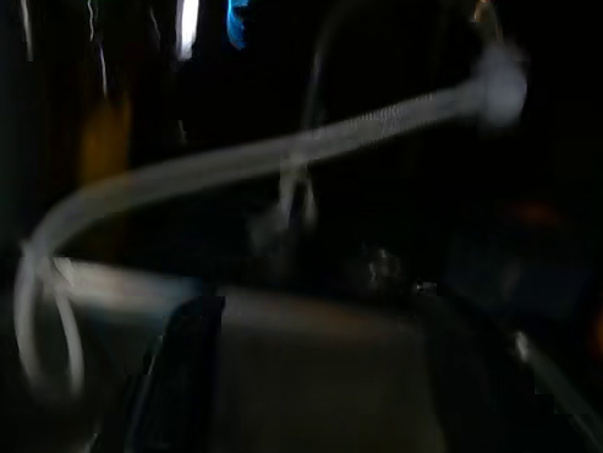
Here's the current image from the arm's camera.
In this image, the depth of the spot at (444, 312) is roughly 9 cm.
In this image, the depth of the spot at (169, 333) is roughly 9 cm.
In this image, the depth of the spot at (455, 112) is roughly 38 cm.
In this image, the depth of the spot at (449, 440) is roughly 8 cm.
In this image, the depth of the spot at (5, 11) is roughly 37 cm.
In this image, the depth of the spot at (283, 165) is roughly 43 cm.
